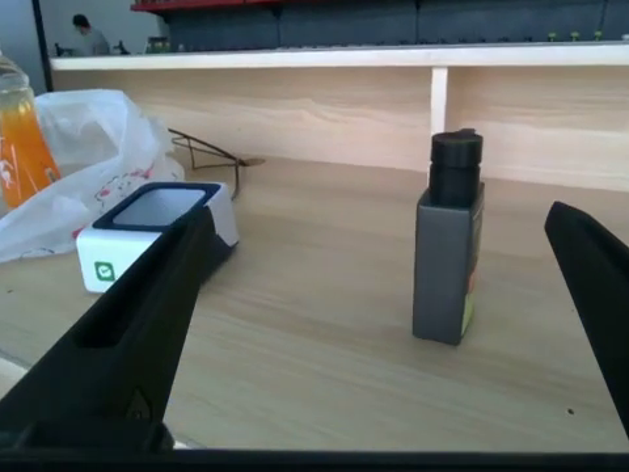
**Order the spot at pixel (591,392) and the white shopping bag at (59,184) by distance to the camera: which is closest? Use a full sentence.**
Of the white shopping bag at (59,184) and the spot at pixel (591,392), the one nearer the lens is the spot at pixel (591,392).

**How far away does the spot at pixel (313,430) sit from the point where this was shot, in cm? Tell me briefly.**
The spot at pixel (313,430) sits 24.6 cm from the camera.

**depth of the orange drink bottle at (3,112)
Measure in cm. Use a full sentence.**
The orange drink bottle at (3,112) has a depth from the camera of 54.2 cm.

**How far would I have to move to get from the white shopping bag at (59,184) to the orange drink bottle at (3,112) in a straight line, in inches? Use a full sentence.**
A string stretched from the white shopping bag at (59,184) to the orange drink bottle at (3,112) would measure 5.6 in.

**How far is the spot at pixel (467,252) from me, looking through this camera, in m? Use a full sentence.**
Measured from the camera, the spot at pixel (467,252) is 0.255 m away.

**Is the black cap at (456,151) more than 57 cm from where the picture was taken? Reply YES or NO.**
NO.

